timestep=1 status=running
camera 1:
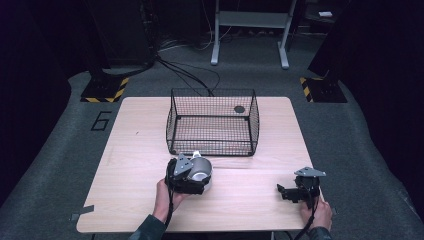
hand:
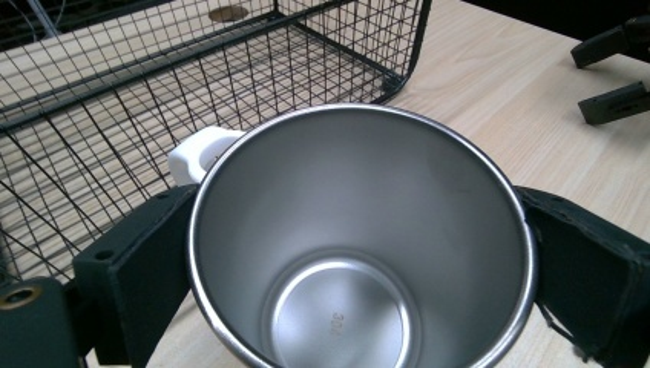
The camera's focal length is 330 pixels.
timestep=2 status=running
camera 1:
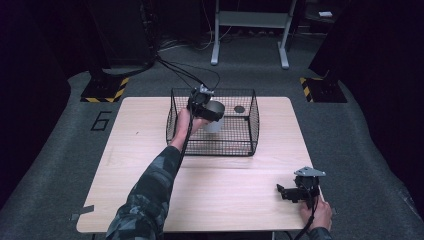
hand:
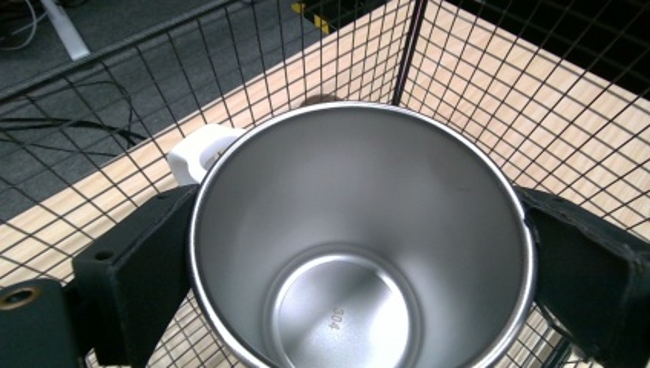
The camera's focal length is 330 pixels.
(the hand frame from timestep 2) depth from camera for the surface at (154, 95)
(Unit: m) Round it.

1.28 m.

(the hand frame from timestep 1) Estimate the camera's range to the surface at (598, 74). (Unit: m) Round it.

0.33 m.

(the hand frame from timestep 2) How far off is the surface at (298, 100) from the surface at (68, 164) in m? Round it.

1.14 m.

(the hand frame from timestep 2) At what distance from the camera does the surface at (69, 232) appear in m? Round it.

0.26 m.

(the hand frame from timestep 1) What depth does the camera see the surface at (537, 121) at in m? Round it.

0.29 m.

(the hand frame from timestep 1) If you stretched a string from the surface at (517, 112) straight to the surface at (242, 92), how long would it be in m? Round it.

0.25 m.

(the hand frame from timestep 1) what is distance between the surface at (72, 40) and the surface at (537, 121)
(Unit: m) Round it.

0.49 m.

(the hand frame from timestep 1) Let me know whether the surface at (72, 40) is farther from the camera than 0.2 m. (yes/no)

Yes.

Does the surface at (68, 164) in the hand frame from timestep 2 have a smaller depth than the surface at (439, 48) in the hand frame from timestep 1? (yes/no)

No.

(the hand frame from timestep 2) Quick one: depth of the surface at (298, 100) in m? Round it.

0.34 m.

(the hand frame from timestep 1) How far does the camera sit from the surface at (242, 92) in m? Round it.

0.30 m.

